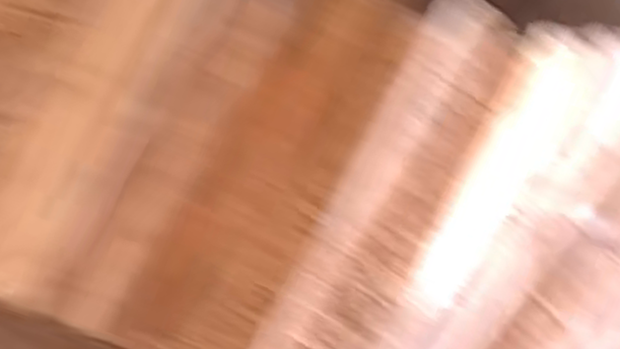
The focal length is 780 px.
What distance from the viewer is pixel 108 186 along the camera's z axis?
778 millimetres

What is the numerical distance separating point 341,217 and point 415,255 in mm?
91

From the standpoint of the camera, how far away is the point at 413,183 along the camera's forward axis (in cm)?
82.2

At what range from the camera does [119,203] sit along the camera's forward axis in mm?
783

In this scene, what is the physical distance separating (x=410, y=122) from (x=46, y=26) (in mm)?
388

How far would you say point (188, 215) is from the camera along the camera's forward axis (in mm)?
821

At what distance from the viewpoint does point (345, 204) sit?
32.62 inches

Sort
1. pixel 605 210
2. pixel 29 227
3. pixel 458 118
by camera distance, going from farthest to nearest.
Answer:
pixel 458 118 → pixel 29 227 → pixel 605 210

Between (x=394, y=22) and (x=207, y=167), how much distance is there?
320mm

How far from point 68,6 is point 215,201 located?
0.807 feet

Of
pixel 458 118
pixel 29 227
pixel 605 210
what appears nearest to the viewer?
pixel 605 210

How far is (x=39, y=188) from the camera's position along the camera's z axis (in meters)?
0.766

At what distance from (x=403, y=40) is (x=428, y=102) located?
151mm

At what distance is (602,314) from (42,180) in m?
0.533

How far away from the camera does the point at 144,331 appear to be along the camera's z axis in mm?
807

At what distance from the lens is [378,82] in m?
0.969

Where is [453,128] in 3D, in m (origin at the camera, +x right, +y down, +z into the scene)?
(0.156, -0.050, 0.844)

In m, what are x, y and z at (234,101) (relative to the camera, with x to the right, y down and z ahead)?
(-0.079, -0.077, 0.818)

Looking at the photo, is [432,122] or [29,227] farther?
[432,122]

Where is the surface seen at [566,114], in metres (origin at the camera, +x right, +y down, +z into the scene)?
(0.257, -0.060, 0.779)

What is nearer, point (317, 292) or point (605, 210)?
point (605, 210)

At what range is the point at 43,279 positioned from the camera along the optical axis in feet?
2.502
